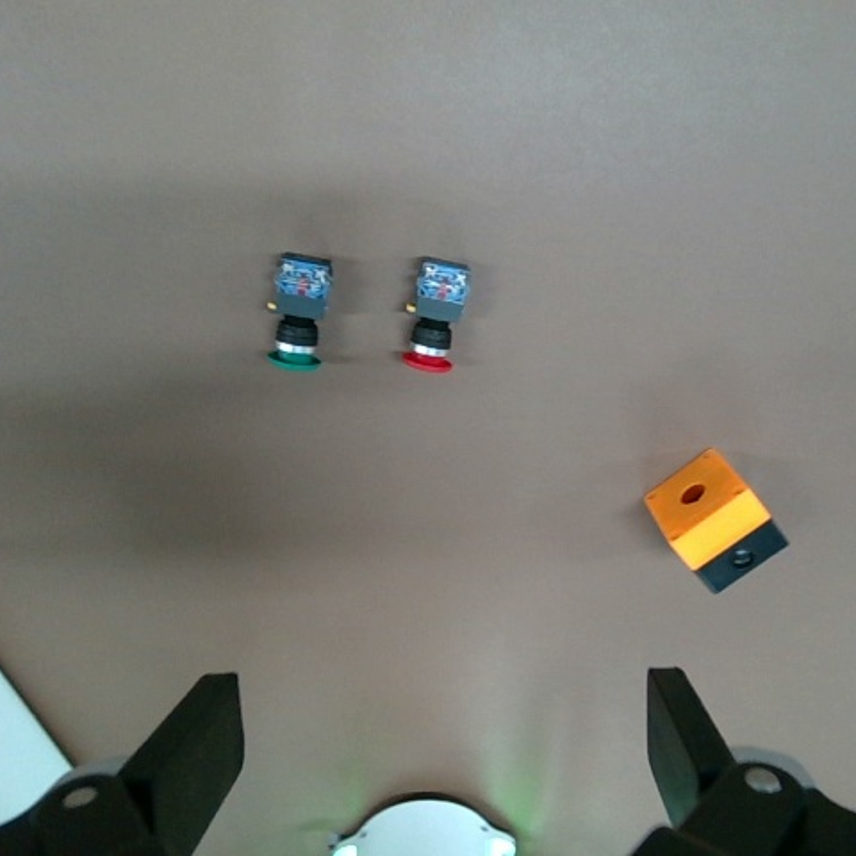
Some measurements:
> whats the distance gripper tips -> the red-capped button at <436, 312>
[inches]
Around 13.9 inches
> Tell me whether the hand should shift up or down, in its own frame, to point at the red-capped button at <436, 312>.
Up
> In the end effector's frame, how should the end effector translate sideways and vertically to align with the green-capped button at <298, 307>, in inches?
Left by 4.7 inches and up by 4.2 inches
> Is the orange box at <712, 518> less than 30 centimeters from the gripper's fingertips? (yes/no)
No
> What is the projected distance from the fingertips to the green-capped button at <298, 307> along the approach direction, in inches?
Around 12.9 inches
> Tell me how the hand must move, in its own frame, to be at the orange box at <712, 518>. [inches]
Right by 7.0 inches, down by 1.8 inches and forward by 13.6 inches
